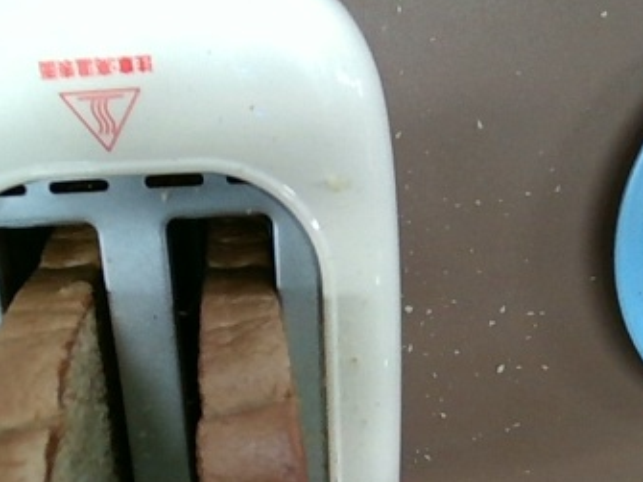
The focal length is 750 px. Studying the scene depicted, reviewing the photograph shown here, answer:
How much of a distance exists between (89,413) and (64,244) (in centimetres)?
4.9

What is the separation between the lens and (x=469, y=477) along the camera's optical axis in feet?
1.234

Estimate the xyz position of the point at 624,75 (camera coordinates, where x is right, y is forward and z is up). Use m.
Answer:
(0.133, 0.339, 0.072)

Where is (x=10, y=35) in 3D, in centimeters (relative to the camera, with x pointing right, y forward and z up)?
(-6.6, 16.1, 4.3)

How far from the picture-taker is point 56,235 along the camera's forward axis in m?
0.193

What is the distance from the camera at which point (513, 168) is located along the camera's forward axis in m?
0.343

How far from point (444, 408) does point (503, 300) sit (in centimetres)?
6.1

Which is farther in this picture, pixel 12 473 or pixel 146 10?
pixel 146 10

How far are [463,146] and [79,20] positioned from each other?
21.1 centimetres

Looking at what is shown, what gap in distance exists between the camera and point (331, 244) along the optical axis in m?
0.176

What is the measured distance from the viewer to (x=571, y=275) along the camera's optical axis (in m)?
0.357

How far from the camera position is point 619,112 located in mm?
342

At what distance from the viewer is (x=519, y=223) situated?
0.349m

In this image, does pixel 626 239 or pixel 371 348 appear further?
pixel 626 239

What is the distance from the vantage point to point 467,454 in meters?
0.373

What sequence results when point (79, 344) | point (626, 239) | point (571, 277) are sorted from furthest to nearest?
point (571, 277), point (626, 239), point (79, 344)

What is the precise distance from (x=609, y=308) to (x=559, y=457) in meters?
0.083

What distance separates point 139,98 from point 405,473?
0.269 metres

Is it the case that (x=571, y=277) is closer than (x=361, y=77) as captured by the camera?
No

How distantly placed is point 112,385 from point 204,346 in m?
0.042

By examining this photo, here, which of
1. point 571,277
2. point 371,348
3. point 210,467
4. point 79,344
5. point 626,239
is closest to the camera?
point 210,467

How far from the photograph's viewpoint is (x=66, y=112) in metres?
0.165

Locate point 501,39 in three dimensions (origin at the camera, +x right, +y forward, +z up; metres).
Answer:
(0.077, 0.331, 0.085)
